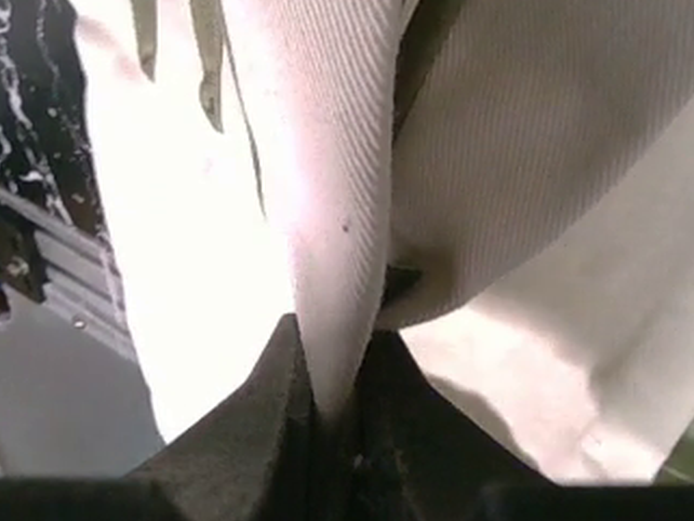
**From this vantage point, how far off is the surface at 169,459?
1: 4 cm 2: 8 cm 3: 36 cm 4: 17 cm**
2

**Compared with the surface at 16,318, is the surface at 604,379 closer to the camera?
1: No 2: Yes**
2

**How much further from the camera does the surface at 489,401 appear to be than the surface at 662,292?
1: 5 cm 2: 8 cm**
1

**Give me the range from the camera to the surface at 643,450.
1: 43 cm 2: 27 cm**
2

**Kindly provide the distance between the surface at 169,459 and the surface at 619,409.
1: 15 cm 2: 21 cm**
2

